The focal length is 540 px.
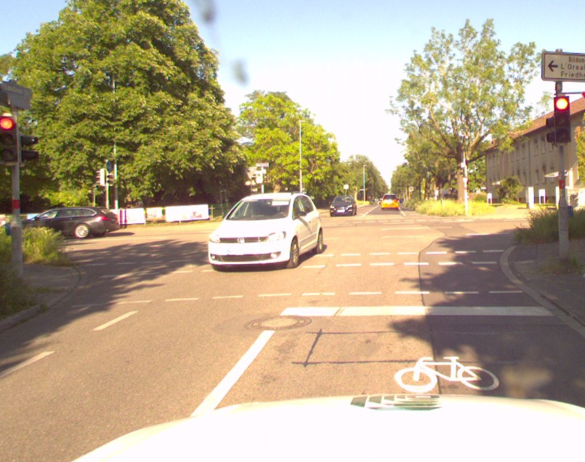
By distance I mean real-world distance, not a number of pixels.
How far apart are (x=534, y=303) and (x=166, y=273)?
7.67 meters

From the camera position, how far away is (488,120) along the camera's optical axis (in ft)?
110

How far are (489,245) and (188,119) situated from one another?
899 inches

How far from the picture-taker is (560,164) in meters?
42.7

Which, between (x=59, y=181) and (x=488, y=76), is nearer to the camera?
(x=488, y=76)

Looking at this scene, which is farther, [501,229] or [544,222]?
[501,229]

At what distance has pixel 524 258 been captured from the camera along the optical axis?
10929 millimetres

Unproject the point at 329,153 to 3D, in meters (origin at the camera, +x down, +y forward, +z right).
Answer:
(-7.55, 53.00, 3.85)

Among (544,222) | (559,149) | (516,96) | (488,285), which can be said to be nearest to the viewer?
(488,285)

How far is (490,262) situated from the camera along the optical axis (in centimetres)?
1081

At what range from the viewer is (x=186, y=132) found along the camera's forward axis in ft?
99.2

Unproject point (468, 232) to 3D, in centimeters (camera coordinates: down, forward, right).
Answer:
(6, 1893, 642)

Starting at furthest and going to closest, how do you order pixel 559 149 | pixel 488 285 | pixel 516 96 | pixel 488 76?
pixel 559 149, pixel 516 96, pixel 488 76, pixel 488 285

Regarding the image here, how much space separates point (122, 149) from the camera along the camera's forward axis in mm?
31744

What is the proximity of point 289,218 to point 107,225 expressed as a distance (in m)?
16.3

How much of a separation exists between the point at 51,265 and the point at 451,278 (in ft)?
33.3

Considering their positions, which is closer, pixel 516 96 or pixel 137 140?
pixel 137 140

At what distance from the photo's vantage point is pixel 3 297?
842 cm

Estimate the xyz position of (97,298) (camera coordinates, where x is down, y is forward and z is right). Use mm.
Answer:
(1044, 9599, -3034)

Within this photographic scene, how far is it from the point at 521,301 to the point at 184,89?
3095 centimetres

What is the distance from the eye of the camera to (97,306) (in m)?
8.86

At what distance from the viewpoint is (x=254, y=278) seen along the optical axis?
10.4 metres

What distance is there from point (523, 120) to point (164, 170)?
1008 inches
